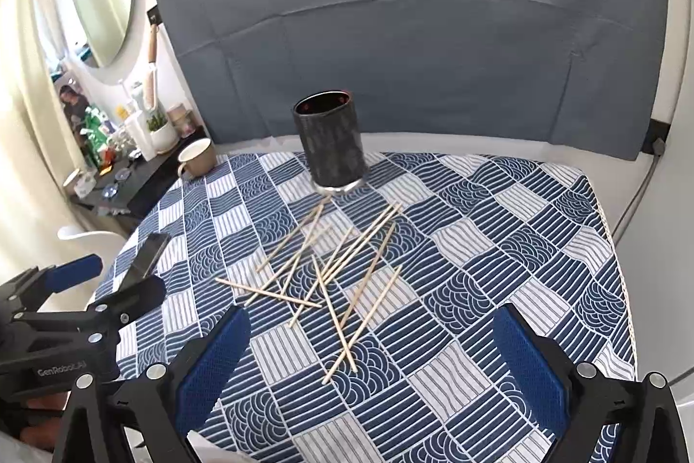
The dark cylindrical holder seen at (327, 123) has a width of 9.9 centimeters.
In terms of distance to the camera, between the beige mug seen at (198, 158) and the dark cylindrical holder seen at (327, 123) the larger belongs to the beige mug.
